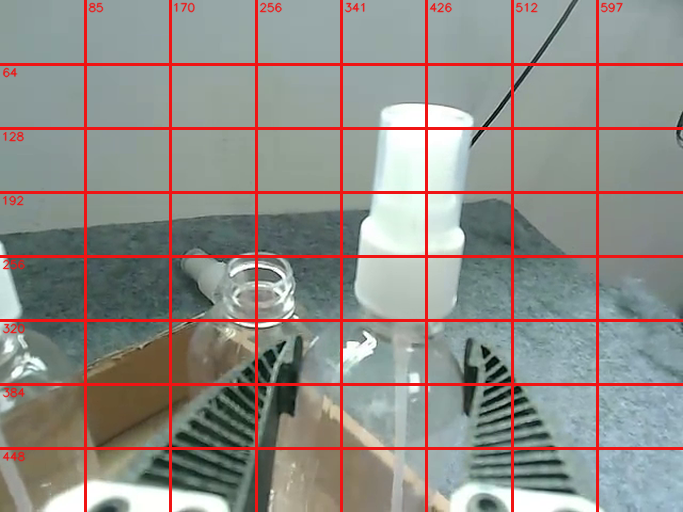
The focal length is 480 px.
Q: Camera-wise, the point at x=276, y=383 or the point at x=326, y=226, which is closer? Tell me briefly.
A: The point at x=276, y=383.
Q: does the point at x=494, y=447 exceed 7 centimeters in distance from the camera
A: Yep
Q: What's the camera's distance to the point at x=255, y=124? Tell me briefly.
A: It's about 33.7 centimeters away.
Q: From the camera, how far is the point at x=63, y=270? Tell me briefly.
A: The point at x=63, y=270 sits about 28.5 centimeters away.
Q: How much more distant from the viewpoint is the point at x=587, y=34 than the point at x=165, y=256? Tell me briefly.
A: by 10.0 centimeters
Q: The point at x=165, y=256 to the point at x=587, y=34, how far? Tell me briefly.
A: The distance is about 38.7 centimeters.
